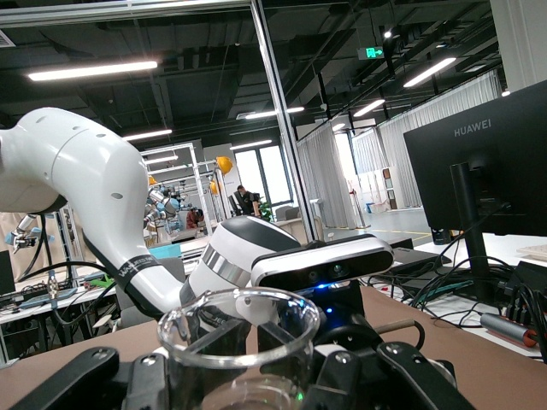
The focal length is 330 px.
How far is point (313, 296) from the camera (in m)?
0.204
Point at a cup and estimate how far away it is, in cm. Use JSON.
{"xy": [238, 345], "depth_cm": 13.2}
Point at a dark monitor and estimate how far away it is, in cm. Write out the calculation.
Pixel: (491, 144)
Edges: (474, 108), (511, 233)
Span in the image = √((511 - 474)² + (233 - 108)²) = 130 px
Physical span ≈ 30.9 cm
Depth = focal length · physical span / span in the image = 330 · 30.9 / 130 = 78.4 cm
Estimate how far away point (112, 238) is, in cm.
38.7
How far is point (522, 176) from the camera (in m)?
0.710
